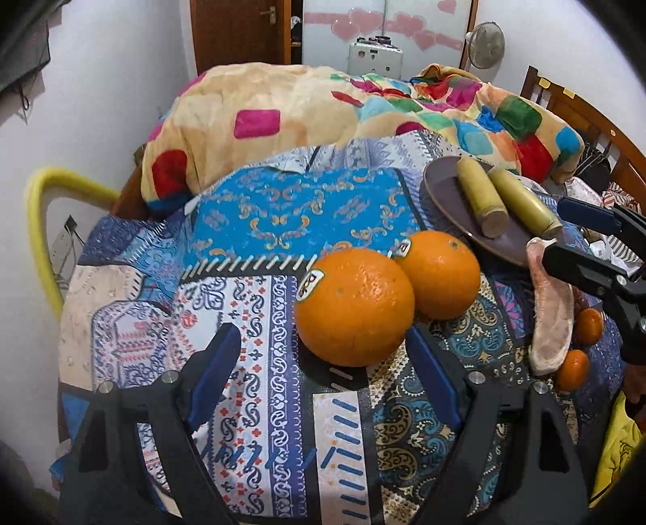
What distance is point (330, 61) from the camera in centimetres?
143.7

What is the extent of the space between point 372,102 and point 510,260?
46.3 cm

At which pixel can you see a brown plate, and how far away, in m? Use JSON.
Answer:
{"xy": [440, 186], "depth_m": 0.244}

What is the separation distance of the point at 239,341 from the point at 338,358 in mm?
50

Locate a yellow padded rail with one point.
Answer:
(36,226)

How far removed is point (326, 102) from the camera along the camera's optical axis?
45.2 cm

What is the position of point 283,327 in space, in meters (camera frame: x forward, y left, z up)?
(0.157, 0.026, -0.044)

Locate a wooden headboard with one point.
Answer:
(586, 121)

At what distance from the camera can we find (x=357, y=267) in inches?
4.82

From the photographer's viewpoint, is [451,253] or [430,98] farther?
[430,98]

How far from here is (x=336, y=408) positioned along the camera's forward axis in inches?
4.86

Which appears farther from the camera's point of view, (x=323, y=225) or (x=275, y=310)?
(x=323, y=225)

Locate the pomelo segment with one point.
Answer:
[553, 315]

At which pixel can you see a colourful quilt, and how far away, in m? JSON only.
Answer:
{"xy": [283, 105], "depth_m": 0.446}

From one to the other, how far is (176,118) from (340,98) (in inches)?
15.05

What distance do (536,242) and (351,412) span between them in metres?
0.196

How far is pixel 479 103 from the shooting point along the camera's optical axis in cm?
59.5

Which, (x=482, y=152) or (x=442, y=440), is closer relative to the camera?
(x=442, y=440)

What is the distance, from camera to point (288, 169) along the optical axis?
0.346m

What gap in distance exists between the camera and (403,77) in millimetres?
1554

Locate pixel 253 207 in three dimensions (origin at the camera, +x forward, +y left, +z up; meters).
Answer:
(0.227, 0.067, 0.050)

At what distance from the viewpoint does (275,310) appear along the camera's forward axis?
16.4 centimetres
